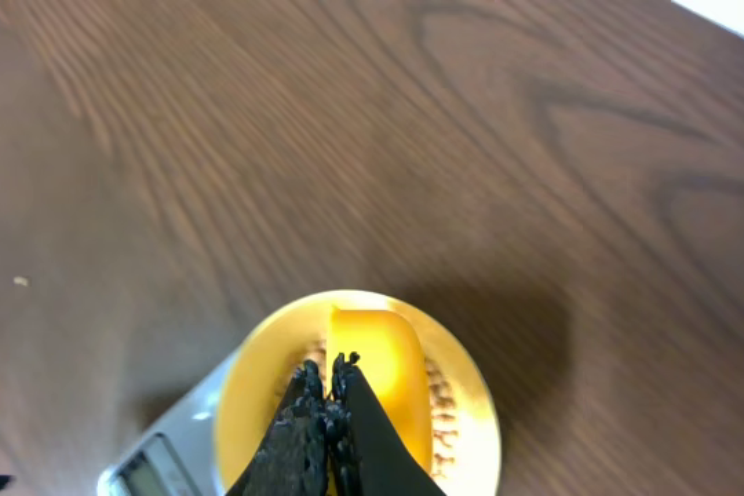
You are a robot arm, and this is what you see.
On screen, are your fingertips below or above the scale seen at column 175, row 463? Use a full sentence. In the photo, the fingertips are above the scale seen at column 175, row 463.
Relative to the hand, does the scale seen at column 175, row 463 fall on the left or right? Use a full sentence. From the hand's current position, the scale seen at column 175, row 463 is to the left.
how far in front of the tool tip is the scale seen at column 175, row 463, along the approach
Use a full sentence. The along-axis distance from the fingertips to the scale seen at column 175, row 463 works out to 4.5 inches.
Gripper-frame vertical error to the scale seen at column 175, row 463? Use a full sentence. The vertical component of the scale seen at column 175, row 463's offset from the gripper axis, in the wrist image, is 6.2 inches down.
